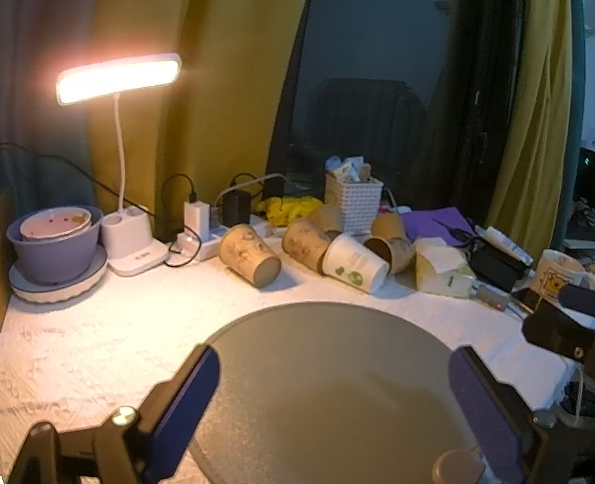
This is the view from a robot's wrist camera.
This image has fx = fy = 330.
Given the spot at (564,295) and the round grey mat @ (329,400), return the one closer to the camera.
The spot at (564,295).
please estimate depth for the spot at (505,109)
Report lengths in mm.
988 millimetres.
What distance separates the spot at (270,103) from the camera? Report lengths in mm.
577 millimetres.
